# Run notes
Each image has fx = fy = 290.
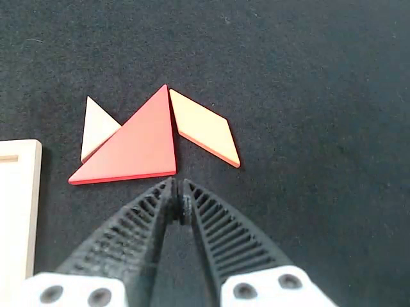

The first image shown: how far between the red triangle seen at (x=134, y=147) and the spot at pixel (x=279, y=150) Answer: Roughly 0.103 metres in a straight line.
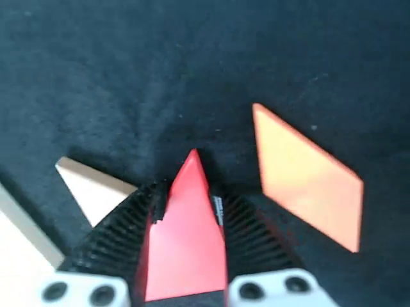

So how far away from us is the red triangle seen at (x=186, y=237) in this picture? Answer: I'd say 0.120 metres.
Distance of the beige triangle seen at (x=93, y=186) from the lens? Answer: Looks like 0.112 metres.
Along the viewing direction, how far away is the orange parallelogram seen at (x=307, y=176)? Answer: Looks like 0.107 metres.
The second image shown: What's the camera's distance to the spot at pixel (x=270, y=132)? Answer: 0.101 metres.
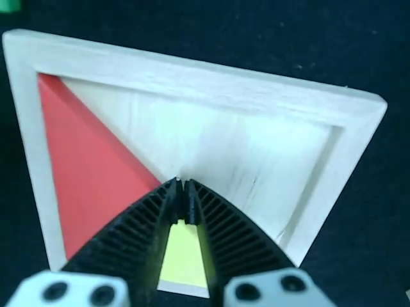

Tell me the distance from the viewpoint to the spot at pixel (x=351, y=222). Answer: Roughly 0.134 metres from the viewpoint.
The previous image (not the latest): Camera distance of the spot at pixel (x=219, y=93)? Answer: That's 0.099 metres.
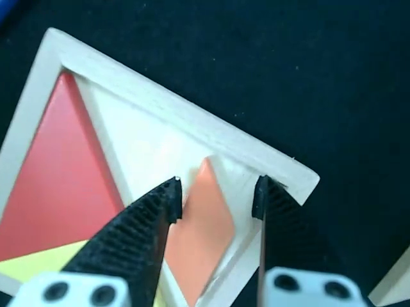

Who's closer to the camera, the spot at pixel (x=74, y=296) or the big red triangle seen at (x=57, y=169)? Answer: The spot at pixel (x=74, y=296) is the nearer one.
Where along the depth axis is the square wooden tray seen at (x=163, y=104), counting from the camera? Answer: Roughly 0.122 metres from the viewpoint.
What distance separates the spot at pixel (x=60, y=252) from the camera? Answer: The spot at pixel (x=60, y=252) sits about 0.136 metres away.
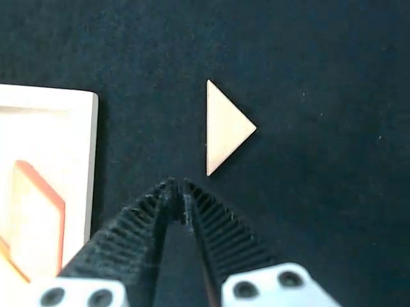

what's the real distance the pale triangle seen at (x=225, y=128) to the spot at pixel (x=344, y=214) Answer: It's about 0.081 metres.
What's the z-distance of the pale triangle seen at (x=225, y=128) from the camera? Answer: It's 0.151 metres away.
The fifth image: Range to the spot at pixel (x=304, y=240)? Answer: Roughly 0.160 metres.
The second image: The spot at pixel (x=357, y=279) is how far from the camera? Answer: Estimated at 0.137 metres.
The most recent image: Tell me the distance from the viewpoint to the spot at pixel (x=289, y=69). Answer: Roughly 0.159 metres from the viewpoint.
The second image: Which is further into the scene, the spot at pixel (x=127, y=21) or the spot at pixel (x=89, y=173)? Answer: The spot at pixel (x=89, y=173).
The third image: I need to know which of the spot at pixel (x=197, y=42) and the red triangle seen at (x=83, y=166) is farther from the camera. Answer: The red triangle seen at (x=83, y=166), I'd say.
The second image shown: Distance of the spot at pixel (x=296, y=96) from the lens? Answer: Somewhere near 0.098 metres.
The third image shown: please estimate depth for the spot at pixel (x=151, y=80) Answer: Roughly 0.101 metres.
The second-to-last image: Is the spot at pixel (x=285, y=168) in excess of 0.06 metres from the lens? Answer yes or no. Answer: yes
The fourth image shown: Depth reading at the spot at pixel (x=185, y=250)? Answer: Maybe 0.143 metres.
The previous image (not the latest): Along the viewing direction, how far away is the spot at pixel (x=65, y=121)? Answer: 0.120 metres.
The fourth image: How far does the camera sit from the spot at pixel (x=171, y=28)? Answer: Depth: 0.117 metres.
